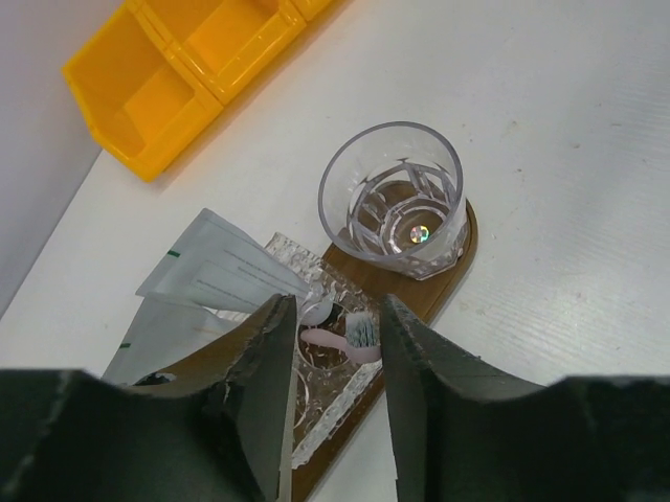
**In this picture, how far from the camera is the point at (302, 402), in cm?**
around 22.8 cm

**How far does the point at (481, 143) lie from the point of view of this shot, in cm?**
around 33.6 cm

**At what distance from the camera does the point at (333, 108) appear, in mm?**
around 406 mm

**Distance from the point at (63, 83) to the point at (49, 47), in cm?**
around 4.0 cm

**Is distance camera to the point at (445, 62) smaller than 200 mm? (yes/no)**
no

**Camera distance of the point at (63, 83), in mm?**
around 498 mm

